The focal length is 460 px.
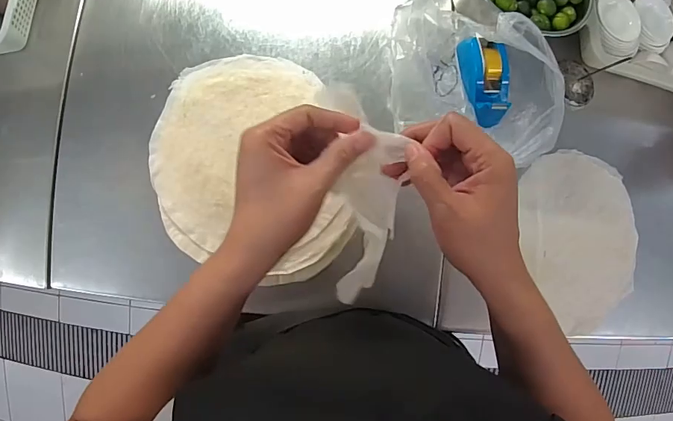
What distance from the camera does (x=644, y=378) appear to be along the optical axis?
1592 mm

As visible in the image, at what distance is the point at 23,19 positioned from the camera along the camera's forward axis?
54.5 centimetres

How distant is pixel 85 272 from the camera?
1.894ft

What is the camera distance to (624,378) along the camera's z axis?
5.249ft

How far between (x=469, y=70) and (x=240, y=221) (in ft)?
1.25

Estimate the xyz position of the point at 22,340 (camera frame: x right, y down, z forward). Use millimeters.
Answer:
(-1229, 488, 1443)

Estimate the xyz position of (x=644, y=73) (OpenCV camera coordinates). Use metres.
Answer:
(0.467, -0.216, 0.558)

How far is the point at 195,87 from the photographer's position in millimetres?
549

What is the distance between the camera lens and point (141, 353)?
0.32 m

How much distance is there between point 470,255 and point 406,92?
0.30 m

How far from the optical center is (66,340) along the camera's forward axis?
144.3 centimetres

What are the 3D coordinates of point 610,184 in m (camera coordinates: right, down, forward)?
(0.400, -0.046, 0.585)

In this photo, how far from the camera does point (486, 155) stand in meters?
0.30

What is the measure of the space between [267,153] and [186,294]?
0.397 feet

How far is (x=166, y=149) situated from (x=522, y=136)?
1.475ft

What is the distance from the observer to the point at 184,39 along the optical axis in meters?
0.59
